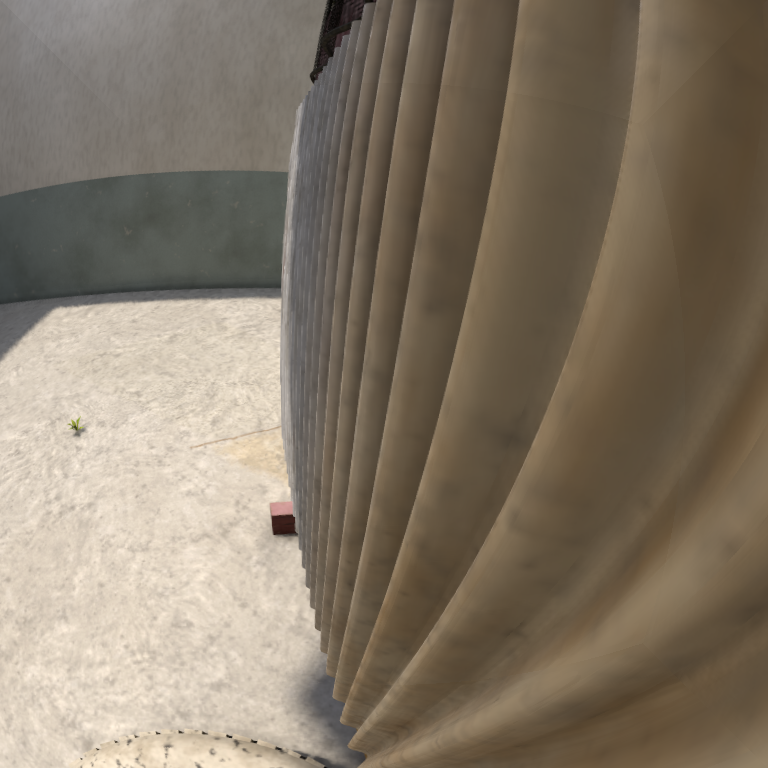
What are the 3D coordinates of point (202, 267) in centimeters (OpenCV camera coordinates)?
(-113.3, -72.7, 213.5)

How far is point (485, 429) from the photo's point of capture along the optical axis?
0.290 feet

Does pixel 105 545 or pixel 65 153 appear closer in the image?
pixel 105 545

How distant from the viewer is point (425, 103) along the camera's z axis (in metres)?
0.100

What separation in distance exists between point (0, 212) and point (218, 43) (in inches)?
68.80

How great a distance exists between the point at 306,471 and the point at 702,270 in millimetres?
383

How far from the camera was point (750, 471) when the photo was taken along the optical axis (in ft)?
0.086

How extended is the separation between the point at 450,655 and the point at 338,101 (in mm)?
285

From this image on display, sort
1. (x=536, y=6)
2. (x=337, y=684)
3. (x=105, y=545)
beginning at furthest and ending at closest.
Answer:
(x=105, y=545), (x=337, y=684), (x=536, y=6)

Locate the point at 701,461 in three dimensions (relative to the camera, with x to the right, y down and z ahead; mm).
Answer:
(46, 11, 42)

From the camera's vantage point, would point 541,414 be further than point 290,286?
No

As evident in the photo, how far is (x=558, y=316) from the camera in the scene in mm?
72

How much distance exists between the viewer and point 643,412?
49 mm

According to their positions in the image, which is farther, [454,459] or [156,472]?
[156,472]

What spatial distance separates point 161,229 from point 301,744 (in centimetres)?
246.2

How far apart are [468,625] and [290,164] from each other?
0.651m

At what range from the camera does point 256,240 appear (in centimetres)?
216.1

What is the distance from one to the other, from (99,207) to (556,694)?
2.659m

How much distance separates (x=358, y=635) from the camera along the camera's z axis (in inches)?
8.44

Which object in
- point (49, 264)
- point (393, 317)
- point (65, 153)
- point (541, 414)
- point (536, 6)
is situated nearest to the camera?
point (536, 6)

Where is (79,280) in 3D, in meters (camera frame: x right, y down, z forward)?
(-1.968, -0.669, 1.868)

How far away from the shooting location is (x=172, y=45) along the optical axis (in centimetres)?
133.4

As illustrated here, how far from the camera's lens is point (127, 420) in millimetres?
1055
